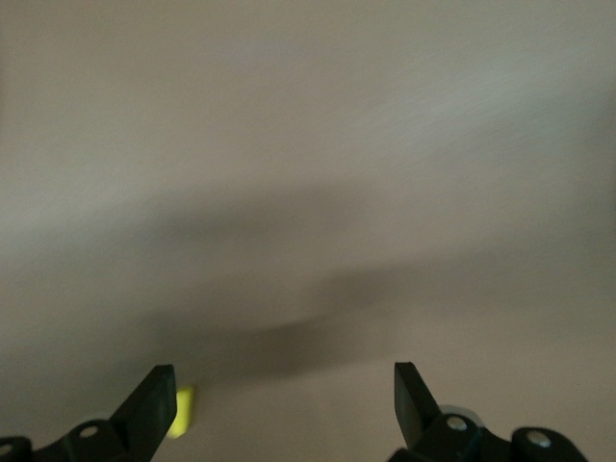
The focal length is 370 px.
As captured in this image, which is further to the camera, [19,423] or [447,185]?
[19,423]

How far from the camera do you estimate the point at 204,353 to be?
9.55 inches

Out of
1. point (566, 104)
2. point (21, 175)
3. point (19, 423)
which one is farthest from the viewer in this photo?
point (19, 423)

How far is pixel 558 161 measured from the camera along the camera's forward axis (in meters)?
0.212

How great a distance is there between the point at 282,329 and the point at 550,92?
0.209 metres

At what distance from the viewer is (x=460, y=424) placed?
4.00 inches

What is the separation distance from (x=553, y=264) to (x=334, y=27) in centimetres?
18.9

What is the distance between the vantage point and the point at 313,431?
24.7 centimetres

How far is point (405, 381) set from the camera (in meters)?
0.131

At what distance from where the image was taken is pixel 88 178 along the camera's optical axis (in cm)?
22.9

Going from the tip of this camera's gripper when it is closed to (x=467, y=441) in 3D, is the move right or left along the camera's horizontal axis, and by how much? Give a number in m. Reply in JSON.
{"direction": "right", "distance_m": 0.052}

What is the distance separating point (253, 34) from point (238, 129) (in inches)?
2.13

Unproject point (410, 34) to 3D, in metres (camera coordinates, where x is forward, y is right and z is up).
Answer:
(0.207, 0.056, 0.111)

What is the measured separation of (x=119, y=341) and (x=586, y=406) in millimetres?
303

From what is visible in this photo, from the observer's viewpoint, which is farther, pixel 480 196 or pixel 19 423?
pixel 19 423

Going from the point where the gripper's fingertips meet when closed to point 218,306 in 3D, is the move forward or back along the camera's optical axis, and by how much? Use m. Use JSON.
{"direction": "forward", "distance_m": 0.073}

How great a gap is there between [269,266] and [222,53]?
0.128 metres

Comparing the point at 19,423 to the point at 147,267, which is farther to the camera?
the point at 19,423

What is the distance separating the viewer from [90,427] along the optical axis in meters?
0.103

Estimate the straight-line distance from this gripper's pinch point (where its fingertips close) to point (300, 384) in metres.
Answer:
0.088

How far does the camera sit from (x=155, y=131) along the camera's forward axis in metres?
0.223

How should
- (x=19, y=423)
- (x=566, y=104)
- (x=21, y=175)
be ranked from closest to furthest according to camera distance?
(x=566, y=104)
(x=21, y=175)
(x=19, y=423)

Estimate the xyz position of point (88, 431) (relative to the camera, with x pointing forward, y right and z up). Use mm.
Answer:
(101, -61, -55)

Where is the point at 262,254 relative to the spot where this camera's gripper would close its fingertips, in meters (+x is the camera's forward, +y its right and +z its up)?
(0.066, -0.019, 0.046)

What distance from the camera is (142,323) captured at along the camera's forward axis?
242mm

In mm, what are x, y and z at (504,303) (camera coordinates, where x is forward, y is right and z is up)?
(226, 119, -44)

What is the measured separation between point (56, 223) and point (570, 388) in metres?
0.342
